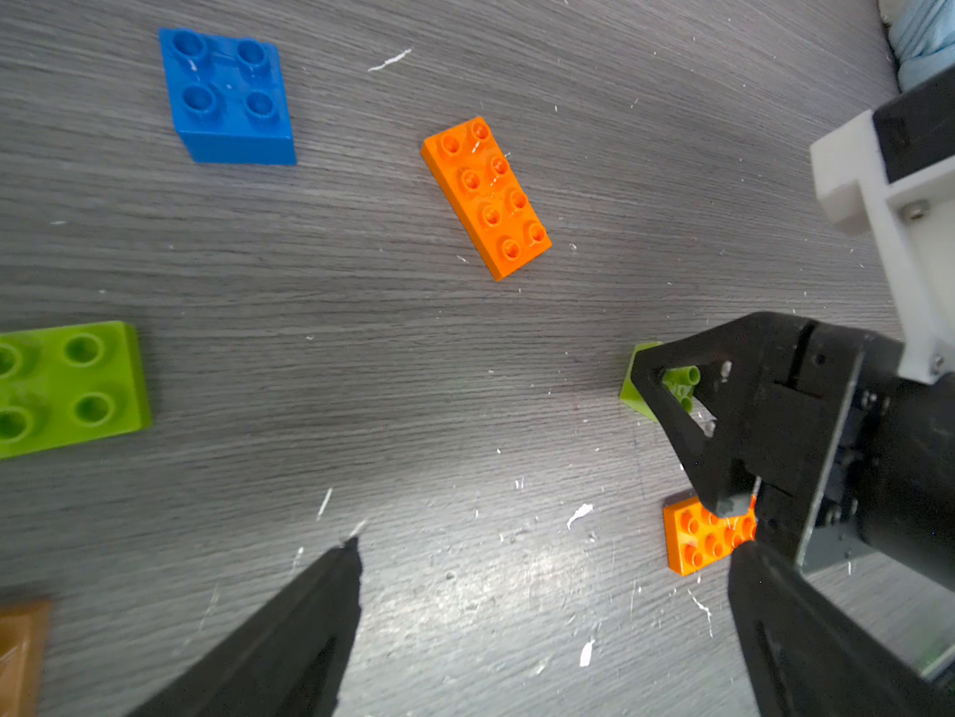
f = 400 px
**In this wrist-cam shot, should you move up or down to point straight at the blue square brick?**
up

**If the end effector travels 5.1 centimeters straight along where it's pointed, does it stop short of the blue square brick?**
yes

**Need to know: does aligning with the blue square brick require a leftward move of the jaws?**
yes

